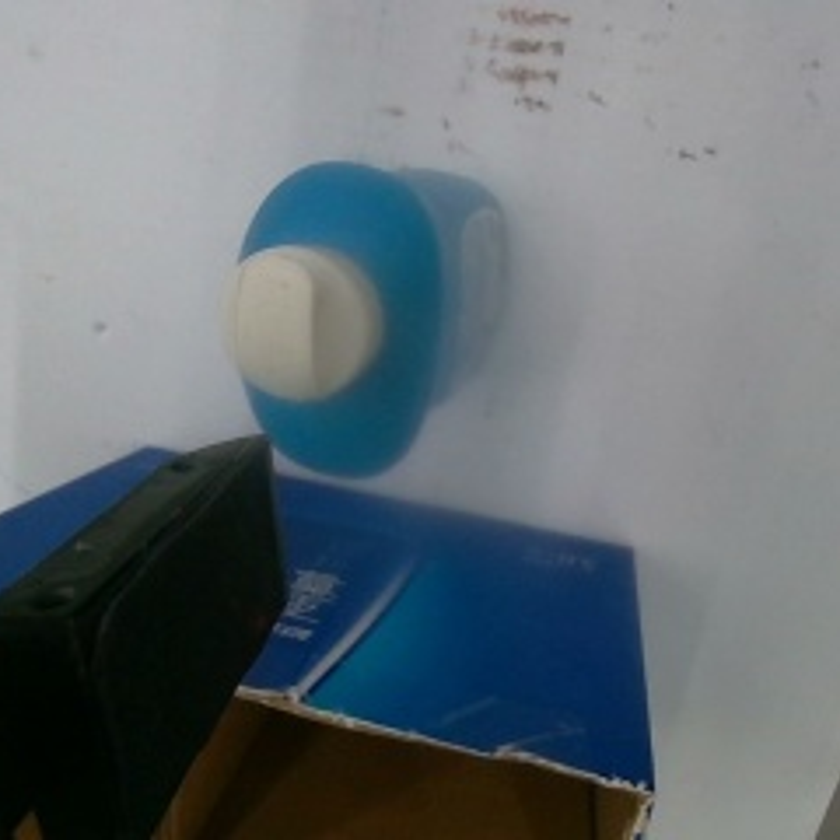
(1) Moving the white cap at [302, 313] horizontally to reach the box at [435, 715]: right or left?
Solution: right
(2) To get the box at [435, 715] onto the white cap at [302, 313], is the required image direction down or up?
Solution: up
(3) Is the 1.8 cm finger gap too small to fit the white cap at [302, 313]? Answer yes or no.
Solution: Yes.
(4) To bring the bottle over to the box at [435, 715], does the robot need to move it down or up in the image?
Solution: down
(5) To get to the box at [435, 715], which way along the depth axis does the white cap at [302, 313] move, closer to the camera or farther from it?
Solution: farther
